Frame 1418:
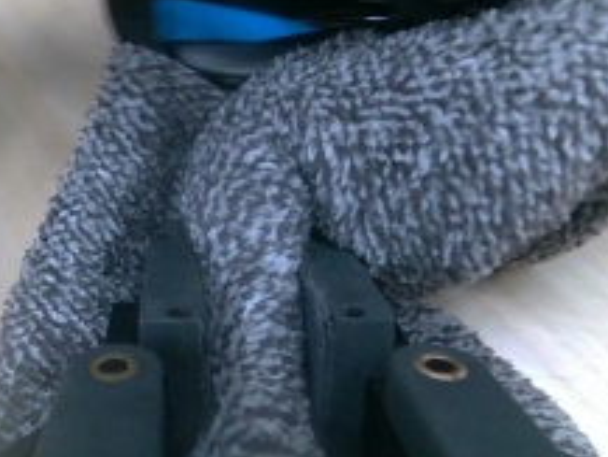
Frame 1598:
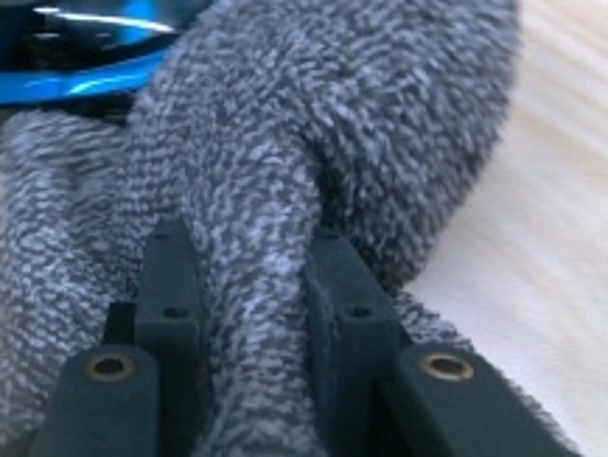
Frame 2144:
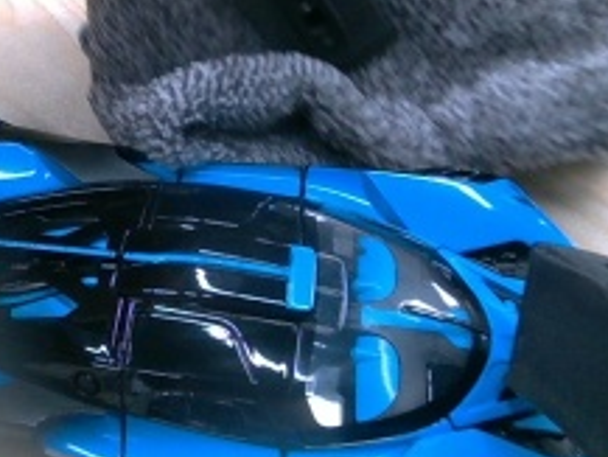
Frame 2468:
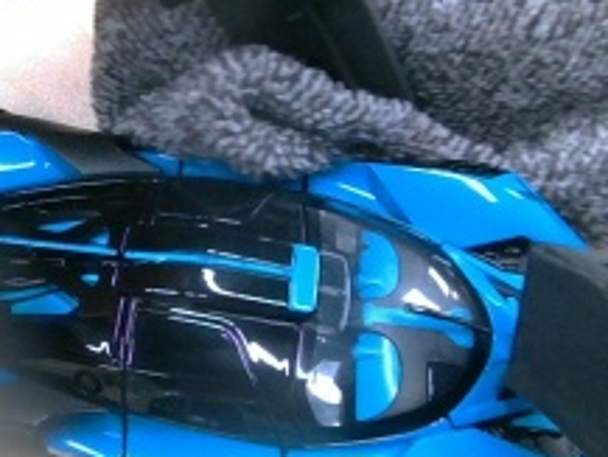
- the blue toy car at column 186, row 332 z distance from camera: 0.09m
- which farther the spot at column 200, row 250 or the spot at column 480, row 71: the spot at column 480, row 71
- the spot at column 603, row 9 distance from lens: 0.12m
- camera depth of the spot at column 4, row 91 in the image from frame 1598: 0.12m
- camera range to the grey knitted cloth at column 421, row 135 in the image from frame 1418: 0.08m
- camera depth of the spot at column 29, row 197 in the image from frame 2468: 0.10m
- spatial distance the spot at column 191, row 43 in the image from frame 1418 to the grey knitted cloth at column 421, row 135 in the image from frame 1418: 0.05m
